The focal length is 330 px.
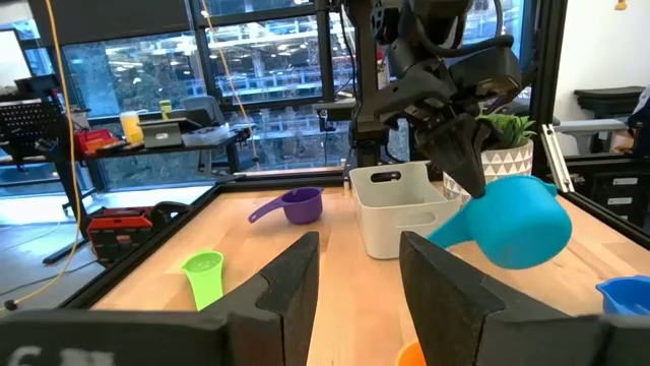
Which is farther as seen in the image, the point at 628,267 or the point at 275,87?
the point at 275,87

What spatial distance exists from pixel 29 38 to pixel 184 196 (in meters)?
1.815

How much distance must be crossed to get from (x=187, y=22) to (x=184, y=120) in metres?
1.523

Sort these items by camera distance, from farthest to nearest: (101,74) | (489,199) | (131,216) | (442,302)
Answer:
1. (101,74)
2. (131,216)
3. (489,199)
4. (442,302)

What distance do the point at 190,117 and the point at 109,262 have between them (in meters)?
1.186

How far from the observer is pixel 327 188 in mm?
779

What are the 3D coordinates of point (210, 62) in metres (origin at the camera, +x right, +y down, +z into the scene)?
(-1.175, -1.241, 3.284)

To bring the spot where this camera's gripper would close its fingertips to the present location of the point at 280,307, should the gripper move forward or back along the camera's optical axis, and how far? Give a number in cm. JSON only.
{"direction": "back", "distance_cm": 5.0}

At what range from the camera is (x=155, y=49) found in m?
3.242

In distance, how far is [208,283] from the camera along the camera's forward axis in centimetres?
41.1

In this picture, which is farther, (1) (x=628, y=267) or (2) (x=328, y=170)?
(2) (x=328, y=170)

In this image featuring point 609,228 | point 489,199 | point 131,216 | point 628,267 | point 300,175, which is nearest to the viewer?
point 489,199

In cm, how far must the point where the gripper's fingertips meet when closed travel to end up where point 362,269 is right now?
34.6

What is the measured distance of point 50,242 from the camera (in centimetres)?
294.2

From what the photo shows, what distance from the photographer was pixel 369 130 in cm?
69.8

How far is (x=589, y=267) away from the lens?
1.304 ft

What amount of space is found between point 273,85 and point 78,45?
1986 mm

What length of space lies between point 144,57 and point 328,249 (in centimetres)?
359.0

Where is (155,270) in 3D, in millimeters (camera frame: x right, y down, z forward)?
(-254, 125, 483)

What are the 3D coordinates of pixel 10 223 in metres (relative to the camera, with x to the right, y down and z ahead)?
(-3.401, 0.395, 3.491)

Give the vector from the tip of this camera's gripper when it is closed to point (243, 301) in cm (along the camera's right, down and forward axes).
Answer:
(-2.6, 0.2, -4.8)

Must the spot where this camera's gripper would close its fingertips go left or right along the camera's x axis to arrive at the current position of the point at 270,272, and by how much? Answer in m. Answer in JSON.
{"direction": "left", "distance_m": 0.023}

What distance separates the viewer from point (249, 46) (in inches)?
126.62

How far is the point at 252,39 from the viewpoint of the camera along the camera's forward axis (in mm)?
3198

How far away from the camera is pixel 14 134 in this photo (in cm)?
216.6

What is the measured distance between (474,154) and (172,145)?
2125 mm

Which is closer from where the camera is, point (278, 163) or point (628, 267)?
point (628, 267)
